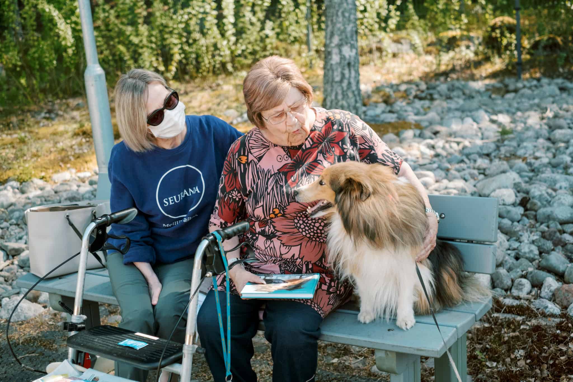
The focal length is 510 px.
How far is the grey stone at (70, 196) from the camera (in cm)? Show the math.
Endpoints: (60, 198), (81, 195)
Real size ~ 24.2 cm
Apparent size = sqrt((81 - 60)**2 + (198 - 195)**2) = 21 px
Distance from the camera = focal length * real size / apparent size = 510 * 24.2 / 21 = 587.7 cm
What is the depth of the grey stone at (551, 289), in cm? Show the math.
Endpoints: (554, 278), (542, 298)
Real size ~ 14.7 cm
Apparent size = sqrt((554 - 542)**2 + (298 - 278)**2) = 23 px
Distance from the camera = focal length * real size / apparent size = 510 * 14.7 / 23 = 326.0 cm
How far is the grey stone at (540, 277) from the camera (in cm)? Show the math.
Endpoints: (526, 278), (554, 278)
Real size ~ 18.9 cm
Apparent size = 554 - 526 = 28 px
Distance from the camera = focal length * real size / apparent size = 510 * 18.9 / 28 = 344.2 cm
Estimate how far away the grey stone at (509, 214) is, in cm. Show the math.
Endpoints: (498, 212), (522, 214)
Real size ~ 19.6 cm
Apparent size = sqrt((522 - 498)**2 + (214 - 212)**2) = 24 px
Distance from the camera = focal length * real size / apparent size = 510 * 19.6 / 24 = 416.5 cm
